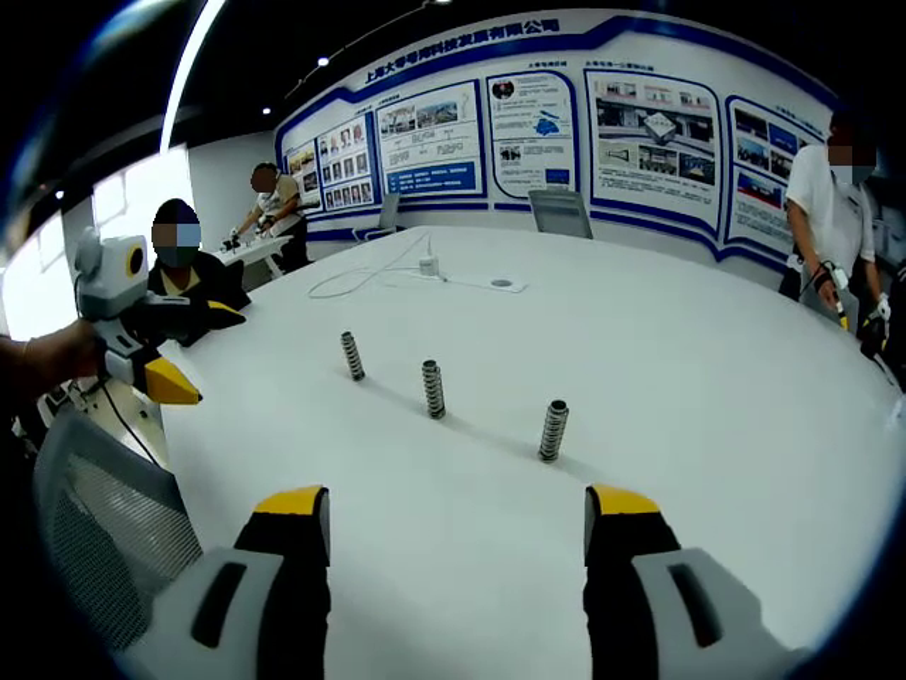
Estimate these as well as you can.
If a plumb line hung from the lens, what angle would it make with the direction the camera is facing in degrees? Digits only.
60
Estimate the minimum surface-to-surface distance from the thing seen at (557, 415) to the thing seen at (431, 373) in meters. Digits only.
0.094
